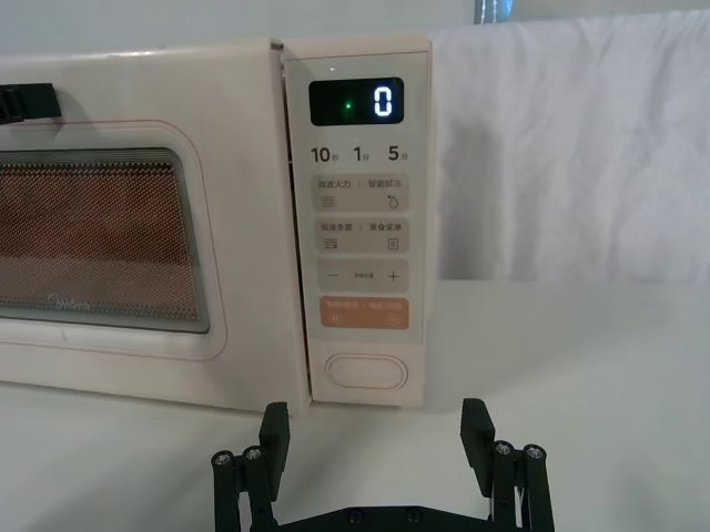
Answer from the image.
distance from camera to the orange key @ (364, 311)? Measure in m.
I'd say 0.290 metres.
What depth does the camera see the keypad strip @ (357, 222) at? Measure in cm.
Its depth is about 26.8 centimetres.
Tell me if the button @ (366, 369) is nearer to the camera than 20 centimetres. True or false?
false
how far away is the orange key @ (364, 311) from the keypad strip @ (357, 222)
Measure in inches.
Best guess: 2.4 inches.
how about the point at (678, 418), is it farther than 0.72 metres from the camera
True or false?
false
